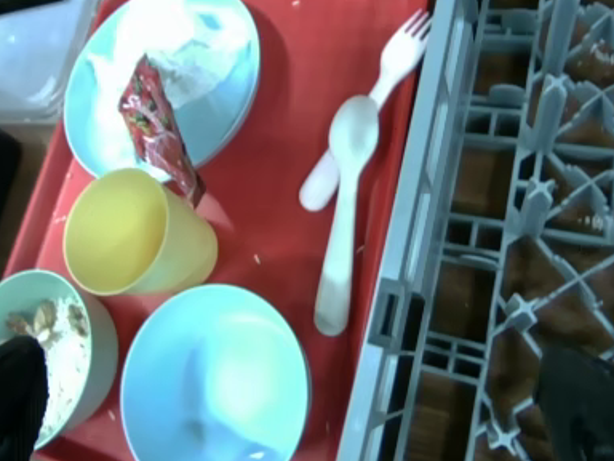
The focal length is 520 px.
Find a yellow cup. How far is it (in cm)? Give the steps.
Location: (141, 240)
Edges: (64, 233), (211, 228)
Apparent size = √((211 − 64)² + (233 − 228)²) = 147 px
True size ≈ 9.2 cm
Distance = focal length × true size / apparent size = 520 × 9.2 / 147 = 32.5 cm
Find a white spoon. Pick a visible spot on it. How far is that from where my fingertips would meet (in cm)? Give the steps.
Where the fingertips would meet: pixel (289, 364), depth ≈ 9.5 cm
White spoon: pixel (354, 132), depth ≈ 34.5 cm
Ahead = object depth − fingertip depth = 34.5 − 9.5 = 25.0 cm
Right of the fingertips ≈ 4.2 cm
Down from the fingertips ≈ -6.2 cm
Total distance = √(ahead² + right² + down²) = √(25.0² + 4.2² + (-6.2)²) = 26.1 cm
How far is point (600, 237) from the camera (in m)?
0.291
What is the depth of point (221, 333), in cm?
34.9
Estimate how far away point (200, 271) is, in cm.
35.4
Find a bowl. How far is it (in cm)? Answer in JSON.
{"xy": [31, 287], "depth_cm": 38.7}
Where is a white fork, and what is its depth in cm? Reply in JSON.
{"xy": [408, 44], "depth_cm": 35.0}
